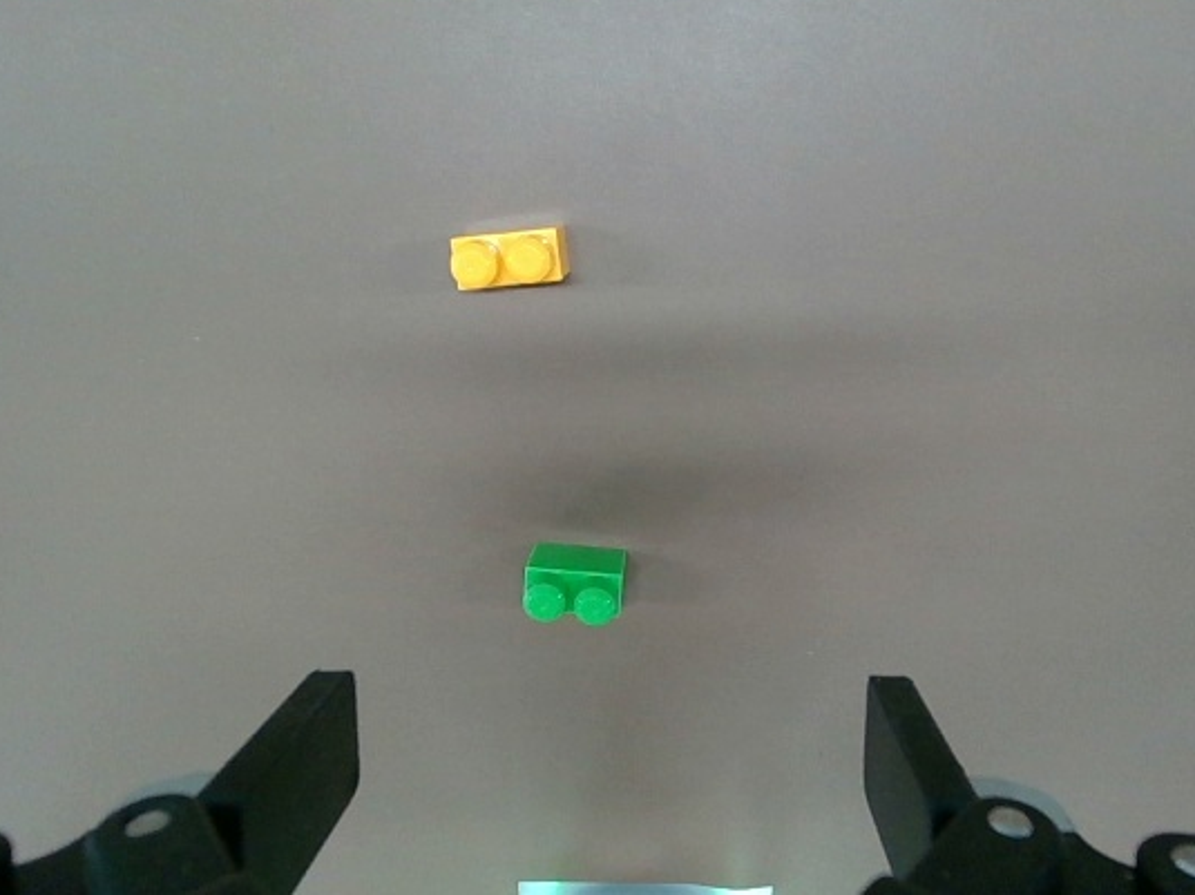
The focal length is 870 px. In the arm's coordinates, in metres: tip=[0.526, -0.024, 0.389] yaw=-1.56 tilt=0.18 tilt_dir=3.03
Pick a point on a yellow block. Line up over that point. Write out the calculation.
Yellow block: at (532, 257)
Where the gripper would land: (668, 299)
Gap right in the image ≈ -0.079 m
Gap up in the image ≈ 0.032 m
Image right, in the arm's axes = (cos(yaw), sin(yaw)) = (cos(-1.56), sin(-1.56)) = (0.011, -1.000)
Image up, in the arm's axes = (-sin(yaw), cos(yaw)) = (1.000, 0.011)
Move = gap right × image right + gap up × image up = -0.079 × (0.011, -1.000) + 0.032 × (1.000, 0.011) = (0.031, 0.079) m
Goal = tip + move = (0.526, -0.024) + (0.031, 0.079) = (0.557, 0.055) m
Distance to move = √(0.031² + 0.079²) = 0.085 m
Lined up to begin with (within 0.02 m)? 0.085 ≥ 0.02, so no
